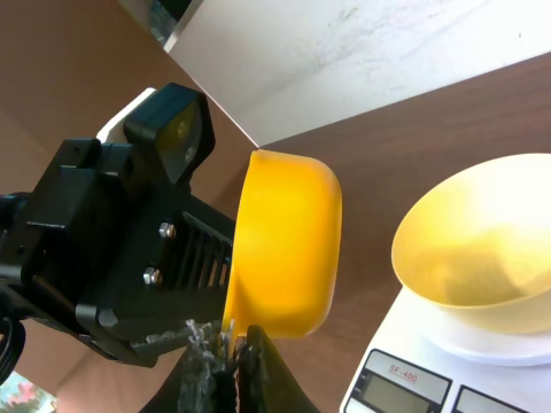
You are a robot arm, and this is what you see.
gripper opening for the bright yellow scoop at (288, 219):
3.1 cm
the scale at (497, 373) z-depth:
21.9 cm
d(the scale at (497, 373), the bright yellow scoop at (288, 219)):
20.4 cm
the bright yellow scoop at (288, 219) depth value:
10.7 cm
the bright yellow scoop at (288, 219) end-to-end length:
5.6 cm
